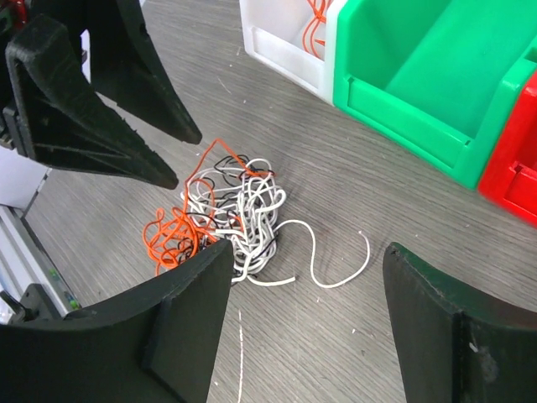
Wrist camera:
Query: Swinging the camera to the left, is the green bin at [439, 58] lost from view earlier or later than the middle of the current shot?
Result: earlier
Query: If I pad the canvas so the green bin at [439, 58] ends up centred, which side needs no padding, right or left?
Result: left
